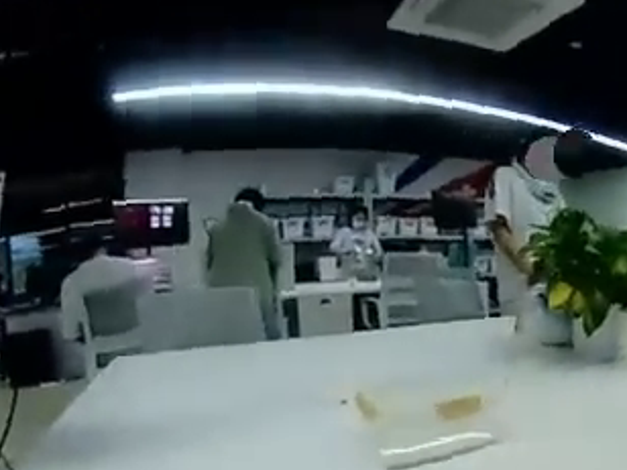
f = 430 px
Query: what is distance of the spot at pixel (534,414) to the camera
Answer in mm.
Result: 514
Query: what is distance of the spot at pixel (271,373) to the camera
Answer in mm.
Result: 872
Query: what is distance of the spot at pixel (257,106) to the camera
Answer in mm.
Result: 5497
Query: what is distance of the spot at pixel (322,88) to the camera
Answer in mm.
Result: 4443
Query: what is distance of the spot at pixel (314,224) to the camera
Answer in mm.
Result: 6014
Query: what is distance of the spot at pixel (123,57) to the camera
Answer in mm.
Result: 3550
